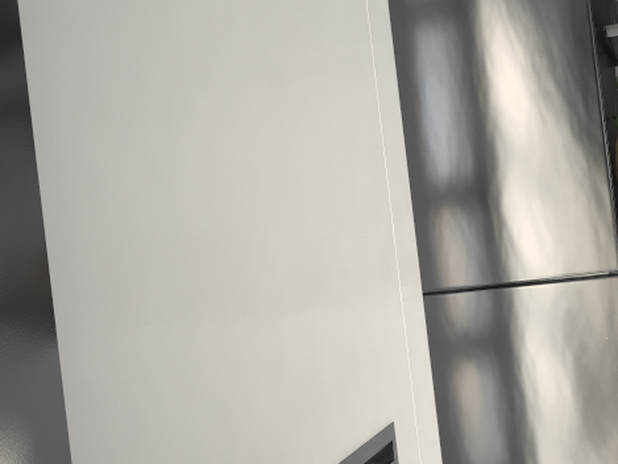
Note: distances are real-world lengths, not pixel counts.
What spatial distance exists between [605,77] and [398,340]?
206 centimetres

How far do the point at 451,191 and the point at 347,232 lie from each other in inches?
75.5

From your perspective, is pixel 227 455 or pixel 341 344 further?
pixel 341 344

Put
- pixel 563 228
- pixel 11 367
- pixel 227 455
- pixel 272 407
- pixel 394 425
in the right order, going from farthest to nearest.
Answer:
pixel 563 228 → pixel 394 425 → pixel 272 407 → pixel 227 455 → pixel 11 367

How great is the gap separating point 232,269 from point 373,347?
0.29m

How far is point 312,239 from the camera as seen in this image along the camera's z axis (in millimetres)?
874

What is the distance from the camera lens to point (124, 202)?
0.61m

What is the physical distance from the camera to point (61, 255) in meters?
0.55

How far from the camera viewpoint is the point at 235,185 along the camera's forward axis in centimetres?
75

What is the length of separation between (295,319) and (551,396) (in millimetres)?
2074

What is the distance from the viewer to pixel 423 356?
3.75ft

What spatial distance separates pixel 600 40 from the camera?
9.56 feet

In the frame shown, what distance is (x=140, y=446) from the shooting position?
1.96 feet

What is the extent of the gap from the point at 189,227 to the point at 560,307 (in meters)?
2.20

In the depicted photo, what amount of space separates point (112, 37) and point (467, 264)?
2281 millimetres

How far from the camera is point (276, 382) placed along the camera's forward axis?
2.54 ft

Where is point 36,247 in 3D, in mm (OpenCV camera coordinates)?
(-113, 6, 504)

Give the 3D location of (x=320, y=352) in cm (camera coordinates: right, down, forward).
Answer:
(1, 9, 86)

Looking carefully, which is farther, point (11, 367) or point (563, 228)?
point (563, 228)

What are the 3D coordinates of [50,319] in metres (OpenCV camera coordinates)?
(-0.11, 0.04, 0.51)

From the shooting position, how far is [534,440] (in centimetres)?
280

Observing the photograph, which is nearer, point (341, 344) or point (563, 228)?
point (341, 344)

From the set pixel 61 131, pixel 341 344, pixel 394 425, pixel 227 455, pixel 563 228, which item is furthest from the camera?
pixel 563 228
